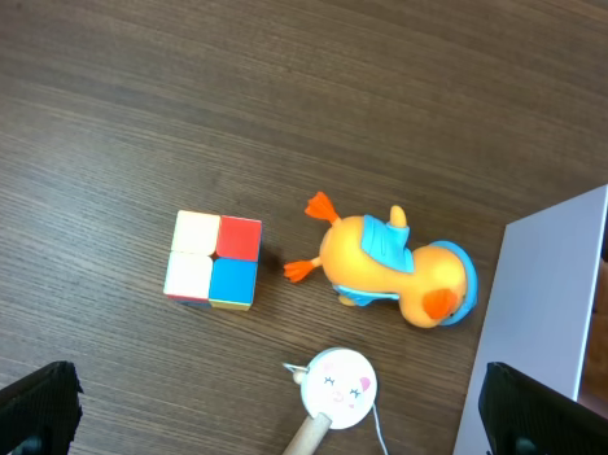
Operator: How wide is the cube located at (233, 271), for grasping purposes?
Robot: 2.3 cm
